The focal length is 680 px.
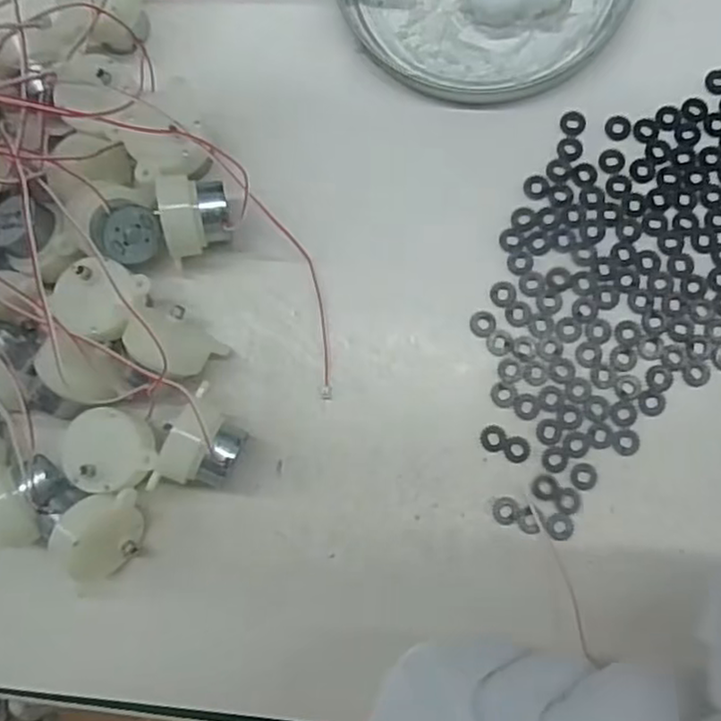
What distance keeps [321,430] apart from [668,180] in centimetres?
17.6

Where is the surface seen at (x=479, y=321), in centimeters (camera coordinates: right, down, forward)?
(4.9, -1.6, 27.5)

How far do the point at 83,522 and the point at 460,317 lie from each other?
0.536ft

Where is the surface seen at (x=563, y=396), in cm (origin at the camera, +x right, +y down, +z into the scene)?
(8.1, 1.5, 26.5)

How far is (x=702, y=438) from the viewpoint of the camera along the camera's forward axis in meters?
0.251

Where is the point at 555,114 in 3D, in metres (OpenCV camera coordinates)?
(0.083, -0.104, 0.282)

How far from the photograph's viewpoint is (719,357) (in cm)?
25.5

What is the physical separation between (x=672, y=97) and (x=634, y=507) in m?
0.170

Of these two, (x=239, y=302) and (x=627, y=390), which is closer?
(x=627, y=390)

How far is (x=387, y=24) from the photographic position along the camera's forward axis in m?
0.302

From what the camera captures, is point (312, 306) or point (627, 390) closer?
point (627, 390)

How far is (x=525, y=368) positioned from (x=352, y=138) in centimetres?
12.5

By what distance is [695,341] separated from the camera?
0.844 ft

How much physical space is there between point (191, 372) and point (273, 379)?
33mm

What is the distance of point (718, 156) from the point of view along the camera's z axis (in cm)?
26.6

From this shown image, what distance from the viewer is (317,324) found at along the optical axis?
0.287 m

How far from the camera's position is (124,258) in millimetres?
283

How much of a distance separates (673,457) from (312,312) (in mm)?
157

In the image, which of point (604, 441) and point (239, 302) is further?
point (239, 302)

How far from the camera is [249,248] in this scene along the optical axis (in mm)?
296

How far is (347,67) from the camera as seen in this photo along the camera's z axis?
0.987 feet
